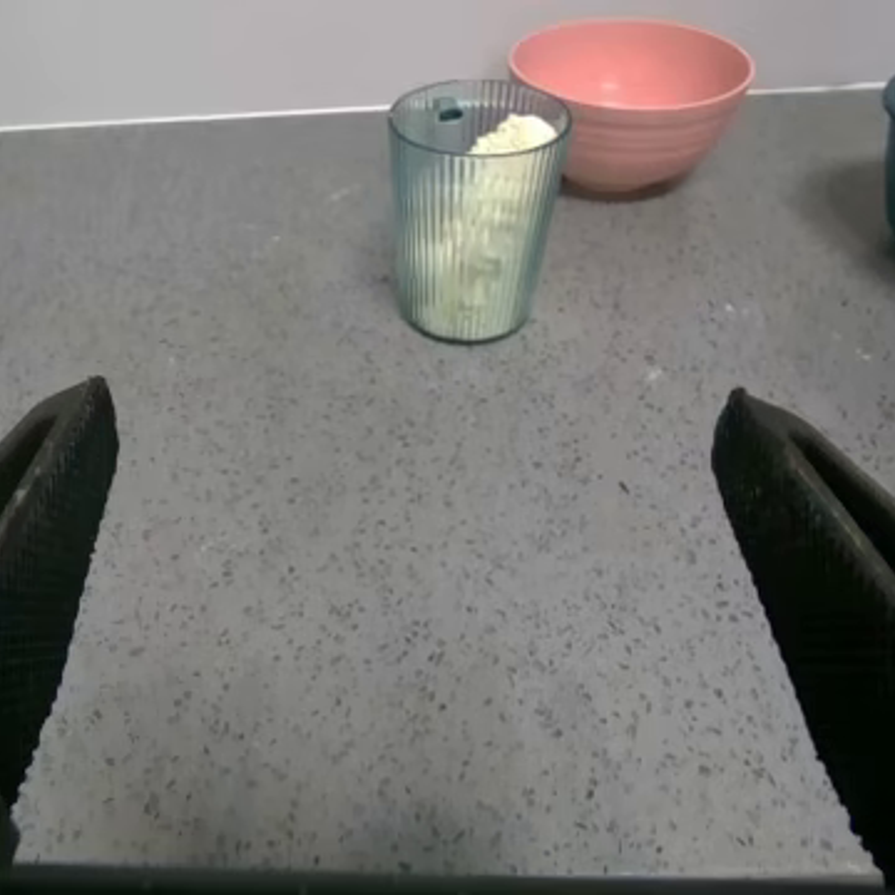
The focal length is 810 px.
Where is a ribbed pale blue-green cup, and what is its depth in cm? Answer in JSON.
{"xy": [476, 200], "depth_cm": 36.1}
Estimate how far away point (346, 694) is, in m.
0.29
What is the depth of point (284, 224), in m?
0.52
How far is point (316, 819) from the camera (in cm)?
25.7
